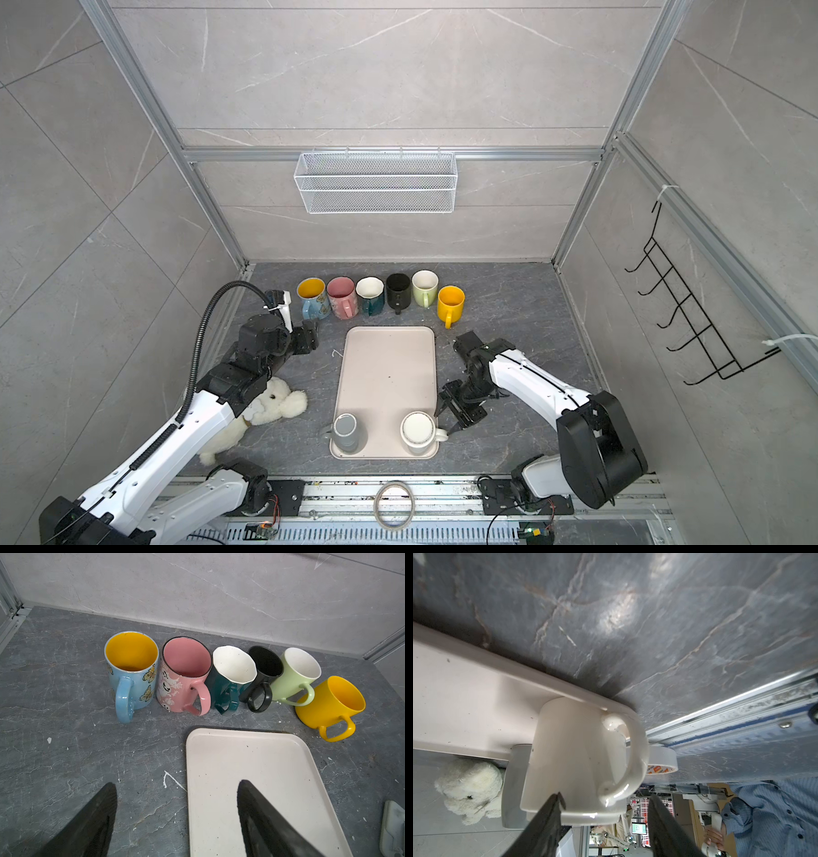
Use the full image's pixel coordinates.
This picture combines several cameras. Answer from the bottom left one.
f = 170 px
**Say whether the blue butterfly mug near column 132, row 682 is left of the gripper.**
yes

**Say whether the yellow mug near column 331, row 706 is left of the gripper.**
no

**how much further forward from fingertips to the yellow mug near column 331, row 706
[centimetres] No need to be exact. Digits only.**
23

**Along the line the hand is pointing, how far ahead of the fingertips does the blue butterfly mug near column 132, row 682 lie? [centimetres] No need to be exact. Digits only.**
18

